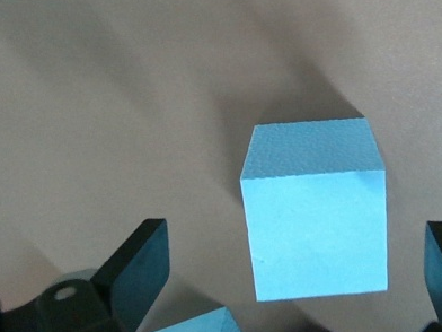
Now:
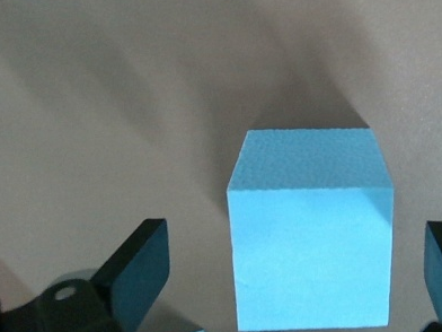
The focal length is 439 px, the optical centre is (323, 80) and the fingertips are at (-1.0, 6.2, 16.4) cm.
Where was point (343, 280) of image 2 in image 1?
[345, 252]
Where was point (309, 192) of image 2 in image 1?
[312, 177]
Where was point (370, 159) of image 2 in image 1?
[364, 146]
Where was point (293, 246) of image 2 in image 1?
[301, 225]
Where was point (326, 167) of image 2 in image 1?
[326, 155]
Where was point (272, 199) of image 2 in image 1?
[280, 185]
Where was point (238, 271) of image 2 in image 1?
[254, 249]
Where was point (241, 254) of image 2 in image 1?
[256, 234]
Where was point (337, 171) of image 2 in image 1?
[335, 157]
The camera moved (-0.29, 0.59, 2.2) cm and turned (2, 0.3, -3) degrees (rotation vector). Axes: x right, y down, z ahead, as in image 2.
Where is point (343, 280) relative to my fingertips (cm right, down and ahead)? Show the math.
In image 1: (345, 252)
Lens distortion: small, but there's too little parallax to triangulate reliably
Depth by eye ≈ 16.4 cm
Right of the camera = (x − centre x) × depth ÷ focal length = (343 − 323) × 16.4 ÷ 439 = 0.7 cm
Down from the camera = (y − centre y) × depth ÷ focal length = (280 − 80) × 16.4 ÷ 439 = 7.5 cm
From the fingertips = (right, down, depth) − fingertips = (0.7, 7.5, 16.4) − (-1.0, 6.2, 16.4) = (1.7, 1.3, 0.0) cm
Would closing now pinch that exact spot? maybe
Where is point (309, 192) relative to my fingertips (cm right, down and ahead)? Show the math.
In image 1: (312, 177)
Lens distortion: small
With the camera's turn undone = (312, 177) rotated by (-2, -0.3, 3) degrees = (304, 192)
Parallax in x = 304 − 309 = -5 px, too small to triangulate
Depth by eye ≈ 15.4 cm
Right of the camera = (x − centre x) × depth ÷ focal length = (309 − 323) × 15.4 ÷ 439 = -0.5 cm
Down from the camera = (y − centre y) × depth ÷ focal length = (192 − 80) × 15.4 ÷ 439 = 3.9 cm
From the fingertips = (right, down, depth) − fingertips = (-0.5, 3.9, 15.4) − (-1.0, 6.2, 16.4) = (0.5, -2.3, -1.0) cm
Would closing now pinch that exact spot? no
